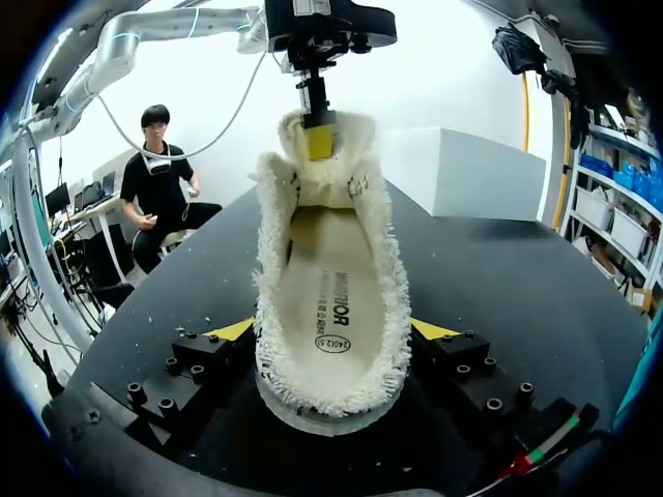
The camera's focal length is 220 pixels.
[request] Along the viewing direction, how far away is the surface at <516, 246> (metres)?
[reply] 0.228 metres
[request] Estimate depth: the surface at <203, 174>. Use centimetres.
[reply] 151.0 centimetres
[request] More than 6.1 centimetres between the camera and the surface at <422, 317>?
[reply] Yep
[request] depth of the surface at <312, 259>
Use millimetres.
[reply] 148 millimetres
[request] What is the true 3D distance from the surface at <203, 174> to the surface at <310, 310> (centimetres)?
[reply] 185.6 centimetres
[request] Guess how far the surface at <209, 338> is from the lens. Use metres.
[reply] 0.075 metres
